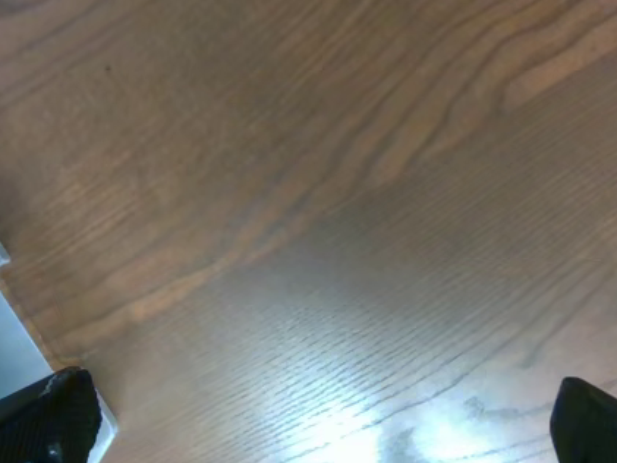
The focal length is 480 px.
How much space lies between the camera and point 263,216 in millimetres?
359

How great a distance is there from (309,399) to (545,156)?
0.26 m

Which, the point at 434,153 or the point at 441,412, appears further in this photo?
the point at 441,412

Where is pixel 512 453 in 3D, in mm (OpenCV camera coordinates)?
(162, 177, 370)

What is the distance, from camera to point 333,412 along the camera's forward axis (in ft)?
1.24

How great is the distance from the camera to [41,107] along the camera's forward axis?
361 mm

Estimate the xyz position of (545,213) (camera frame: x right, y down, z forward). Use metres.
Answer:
(0.172, -0.013, 0.340)

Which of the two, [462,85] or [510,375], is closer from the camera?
[462,85]

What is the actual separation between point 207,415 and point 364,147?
0.25 m

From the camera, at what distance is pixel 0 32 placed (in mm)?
355

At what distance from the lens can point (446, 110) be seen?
33.6 centimetres

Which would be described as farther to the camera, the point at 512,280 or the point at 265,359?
the point at 265,359

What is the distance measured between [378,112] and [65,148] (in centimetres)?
23.7

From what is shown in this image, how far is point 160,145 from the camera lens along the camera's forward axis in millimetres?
358

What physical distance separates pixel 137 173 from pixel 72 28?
11.3 centimetres

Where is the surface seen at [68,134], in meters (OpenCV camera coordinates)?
(-0.181, -0.074, 0.362)

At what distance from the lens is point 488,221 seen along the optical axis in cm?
34.5

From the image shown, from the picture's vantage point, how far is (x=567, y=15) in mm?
319

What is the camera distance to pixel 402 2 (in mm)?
327

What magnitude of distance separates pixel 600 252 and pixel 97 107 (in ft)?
1.27

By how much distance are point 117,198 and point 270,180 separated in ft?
0.39
